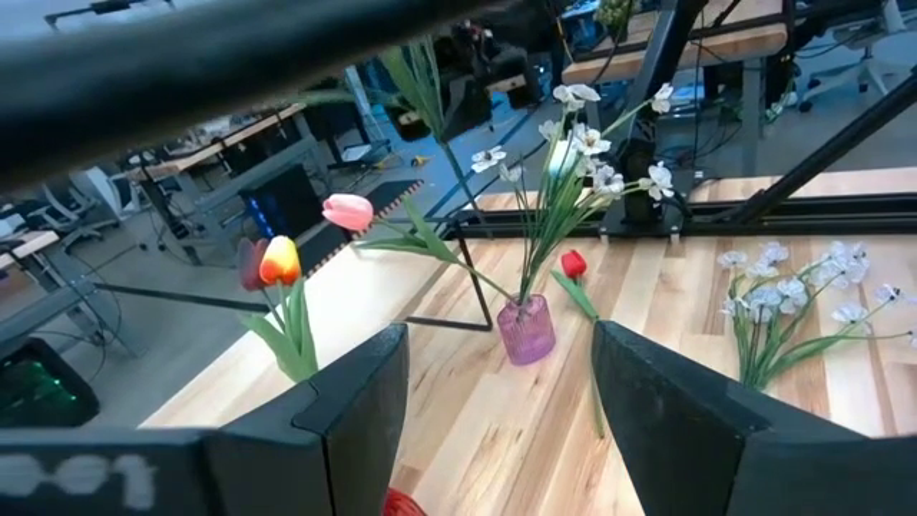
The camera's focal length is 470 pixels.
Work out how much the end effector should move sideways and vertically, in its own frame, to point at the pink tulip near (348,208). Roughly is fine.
left 5 inches, then down 2 inches

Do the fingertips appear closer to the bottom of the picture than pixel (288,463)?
no

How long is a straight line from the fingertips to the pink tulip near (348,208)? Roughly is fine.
14 inches

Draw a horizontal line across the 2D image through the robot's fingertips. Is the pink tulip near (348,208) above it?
yes

